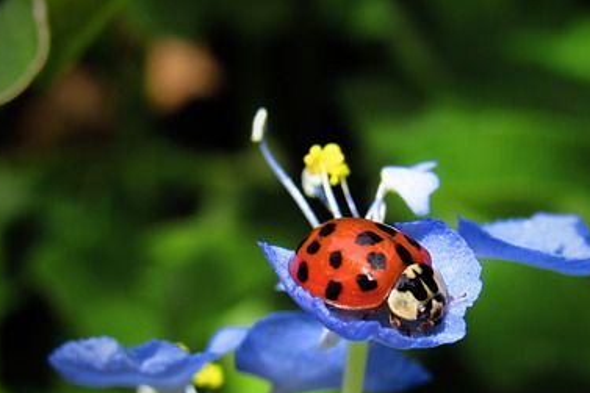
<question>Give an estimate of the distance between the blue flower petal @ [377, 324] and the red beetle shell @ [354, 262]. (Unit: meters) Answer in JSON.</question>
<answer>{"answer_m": 0.005}</answer>
